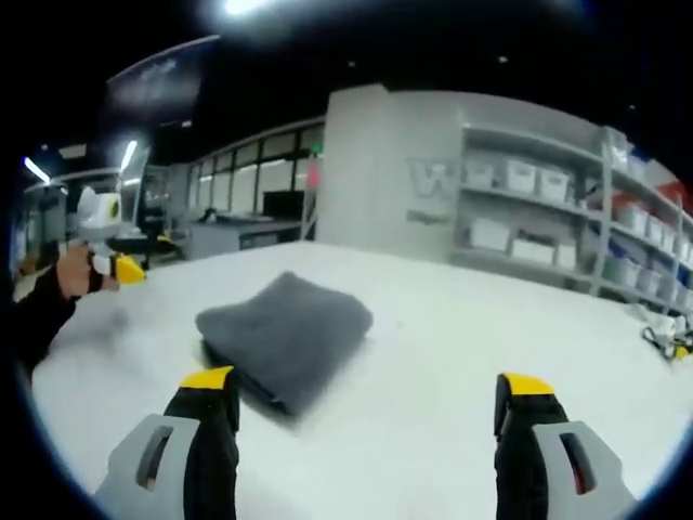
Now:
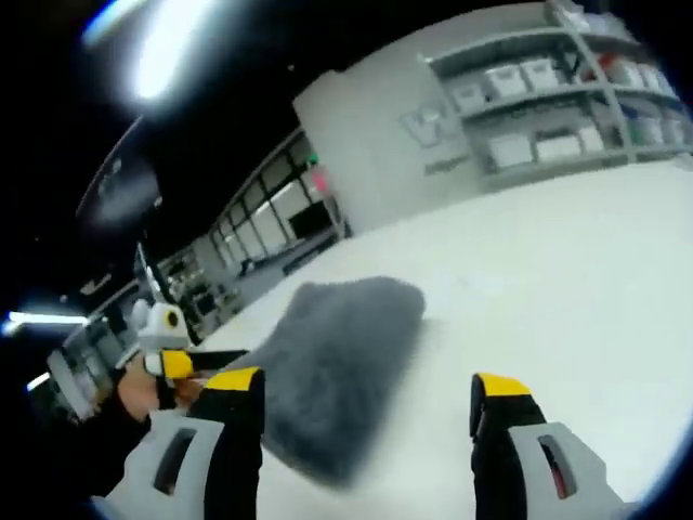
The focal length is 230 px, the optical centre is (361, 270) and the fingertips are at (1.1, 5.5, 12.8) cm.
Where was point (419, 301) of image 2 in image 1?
[368, 323]
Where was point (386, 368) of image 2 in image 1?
[332, 361]
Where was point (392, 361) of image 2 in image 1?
[337, 358]
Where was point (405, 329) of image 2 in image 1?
[352, 339]
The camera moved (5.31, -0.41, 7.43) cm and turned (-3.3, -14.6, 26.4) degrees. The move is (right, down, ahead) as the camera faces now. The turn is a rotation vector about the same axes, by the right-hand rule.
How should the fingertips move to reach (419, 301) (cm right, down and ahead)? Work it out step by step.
Match in image 1: (368, 323)
Lens distortion: small
Corrected for the turn = (368, 323) rotated by (3.3, 14.6, -26.4) degrees = (447, 289)
Disparity in x = 447 - 419 = 28 px
Pixels from centre = 447 - 361 = 86 px
Depth = (focal length × move right - pixels from centre × move ahead) / disparity = (230 × 5.31 - 86 × 7.43) / 28 = (1221.3 - 638.98) / 28 = 582.32 / 28 = 20.8 cm
Right of the camera ≈ 5.4 cm
Down from the camera ≈ 2.9 cm
Offset = (right, down, depth) - fingertips = (5.4, 2.9, 20.8) - (1.1, 5.5, 12.8) = (4.3, -2.6, 8.0) cm
Between the fingers? no
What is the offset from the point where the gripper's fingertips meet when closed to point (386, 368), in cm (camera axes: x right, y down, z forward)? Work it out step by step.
Match in image 1: (332, 361)
Lens distortion: small
Corrected for the turn = (332, 361) rotated by (3.3, 14.6, -26.4) degrees = (430, 338)
Disparity in x = 430 - 386 = 44 px
Pixels from centre = 430 - 361 = 69 px
Depth = (focal length × move right - pixels from centre × move ahead) / disparity = (230 × 5.31 - 69 × 7.43) / 44 = (1221.3 - 512.67) / 44 = 708.63 / 44 = 16.1 cm
Right of the camera ≈ 1.9 cm
Down from the camera ≈ 7.4 cm
Offset = (right, down, depth) - fingertips = (1.9, 7.4, 16.1) - (1.1, 5.5, 12.8) = (0.8, 1.9, 3.3) cm
Between the fingers? no
